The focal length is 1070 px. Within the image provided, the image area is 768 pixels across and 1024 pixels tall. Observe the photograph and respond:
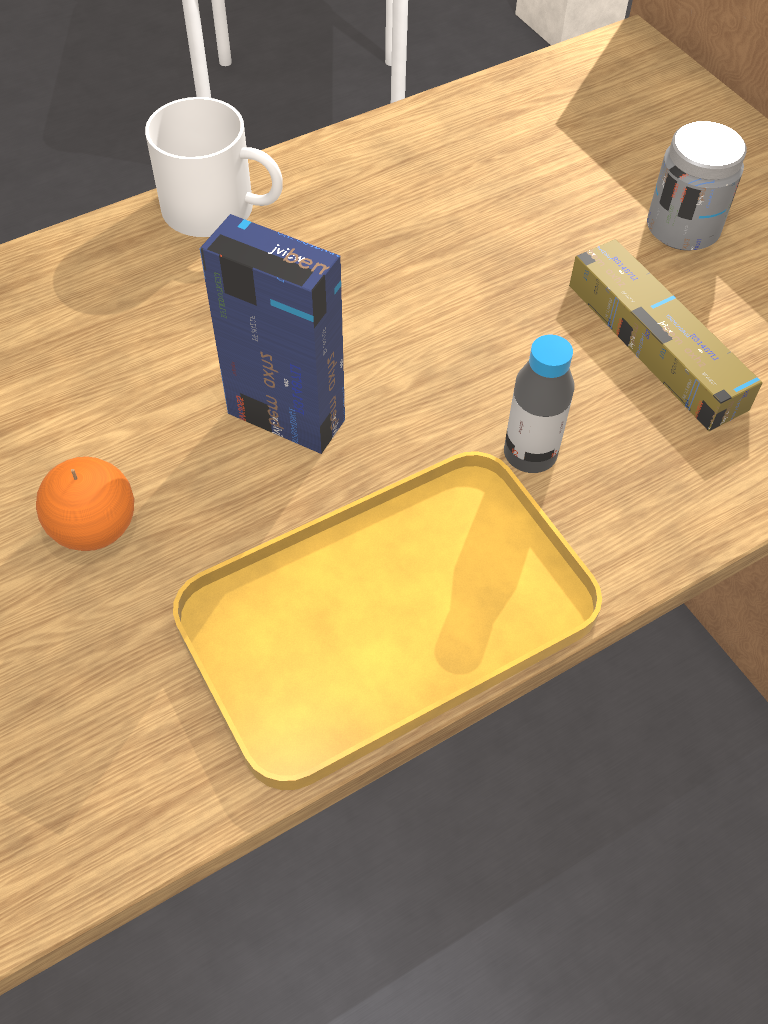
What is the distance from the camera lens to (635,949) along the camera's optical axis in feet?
4.60

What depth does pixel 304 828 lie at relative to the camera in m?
1.49

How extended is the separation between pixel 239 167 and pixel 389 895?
958 millimetres

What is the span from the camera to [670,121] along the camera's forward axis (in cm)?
111.0

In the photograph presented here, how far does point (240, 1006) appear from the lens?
1359mm

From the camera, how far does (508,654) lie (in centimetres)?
76.6

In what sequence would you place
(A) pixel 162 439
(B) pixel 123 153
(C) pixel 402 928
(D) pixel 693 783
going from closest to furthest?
(A) pixel 162 439 < (C) pixel 402 928 < (D) pixel 693 783 < (B) pixel 123 153

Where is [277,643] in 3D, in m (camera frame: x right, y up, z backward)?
(-0.076, -0.094, -0.769)

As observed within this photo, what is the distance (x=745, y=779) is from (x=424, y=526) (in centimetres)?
93.4

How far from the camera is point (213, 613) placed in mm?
782

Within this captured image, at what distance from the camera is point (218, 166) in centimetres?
94.6

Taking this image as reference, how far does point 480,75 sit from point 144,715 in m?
0.78

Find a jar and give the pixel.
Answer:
[696,185]

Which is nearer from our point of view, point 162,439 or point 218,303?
point 218,303

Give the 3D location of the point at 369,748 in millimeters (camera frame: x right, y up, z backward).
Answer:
(-10, -159, -721)

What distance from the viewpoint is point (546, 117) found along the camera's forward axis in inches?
43.75

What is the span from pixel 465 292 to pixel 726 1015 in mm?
991

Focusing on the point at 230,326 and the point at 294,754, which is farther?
the point at 230,326
